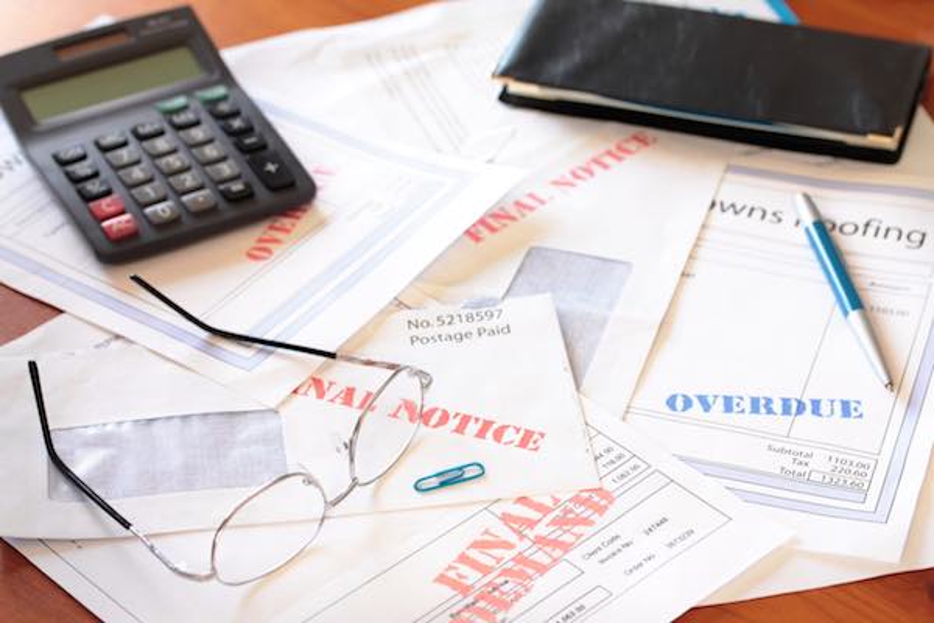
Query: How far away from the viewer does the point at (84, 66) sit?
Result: It's roughly 95.6 cm from the lens.
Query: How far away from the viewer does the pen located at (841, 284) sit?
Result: It's roughly 86.8 cm from the lens.
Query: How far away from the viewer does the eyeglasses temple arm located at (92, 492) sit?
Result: It's roughly 78.9 cm from the lens.
